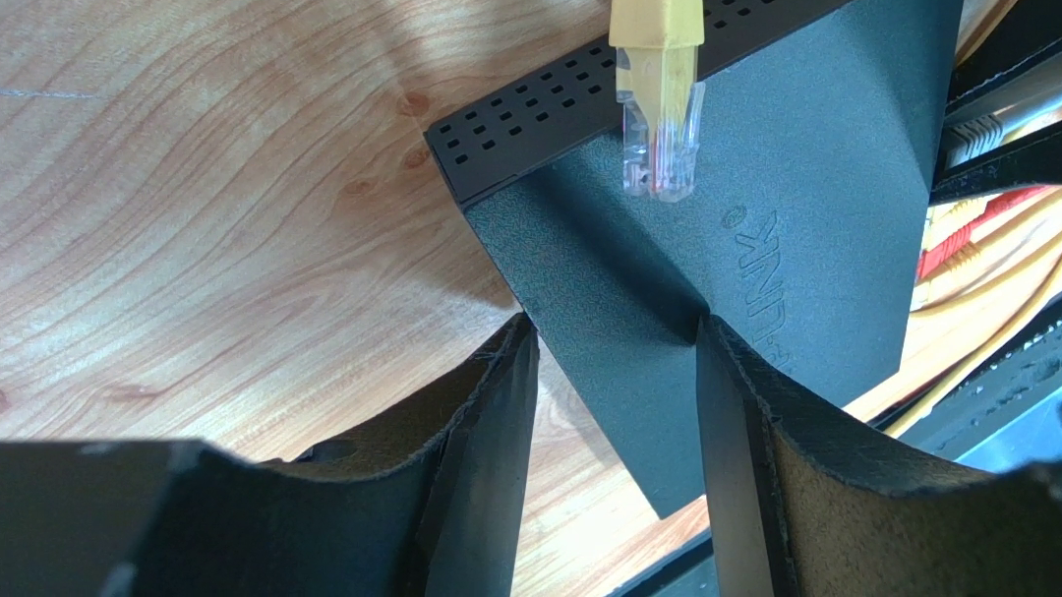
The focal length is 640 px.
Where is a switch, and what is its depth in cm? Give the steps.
Location: (749, 229)
Endpoints: (538, 327), (950, 72)
Size in pixels = sqrt((950 - 538)^2 + (327 - 72)^2) = 485 px
Physical size: about 9.8 cm
Depth = focal length * physical size / size in pixels = 640 * 9.8 / 485 = 12.9 cm
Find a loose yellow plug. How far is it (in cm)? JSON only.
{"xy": [657, 109], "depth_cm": 9.2}
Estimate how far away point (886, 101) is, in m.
0.127
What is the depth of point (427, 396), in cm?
9.3
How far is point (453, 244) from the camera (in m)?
0.133
